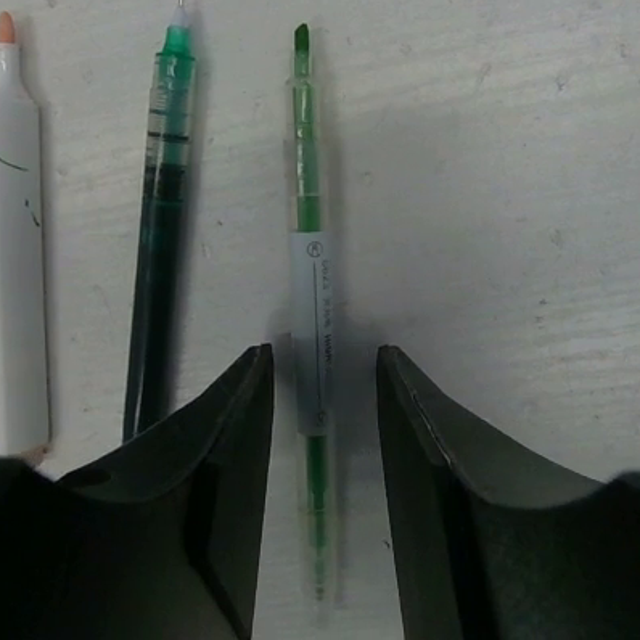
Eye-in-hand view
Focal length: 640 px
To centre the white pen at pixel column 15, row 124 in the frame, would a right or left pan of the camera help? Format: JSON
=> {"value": "left"}
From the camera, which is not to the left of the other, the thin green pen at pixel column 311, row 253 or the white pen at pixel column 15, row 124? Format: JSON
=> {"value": "the thin green pen"}
